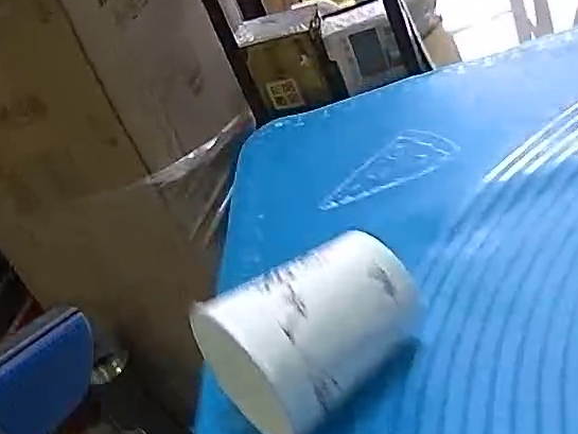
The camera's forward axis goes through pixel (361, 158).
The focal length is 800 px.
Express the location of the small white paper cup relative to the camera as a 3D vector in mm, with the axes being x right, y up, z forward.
-19, -85, 294
